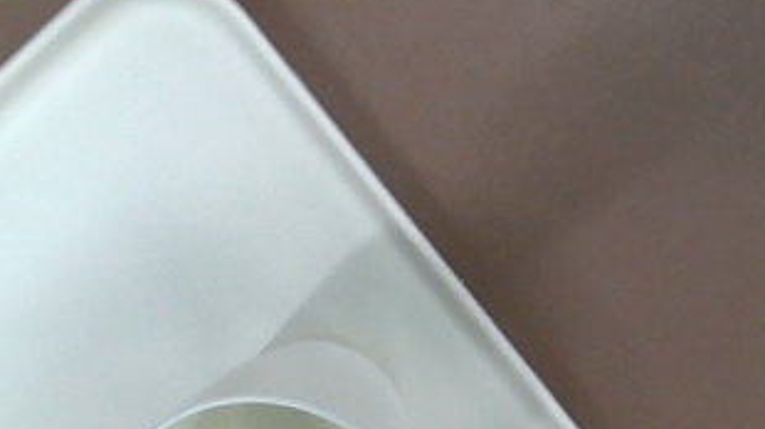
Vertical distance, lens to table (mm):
287
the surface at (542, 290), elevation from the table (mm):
0
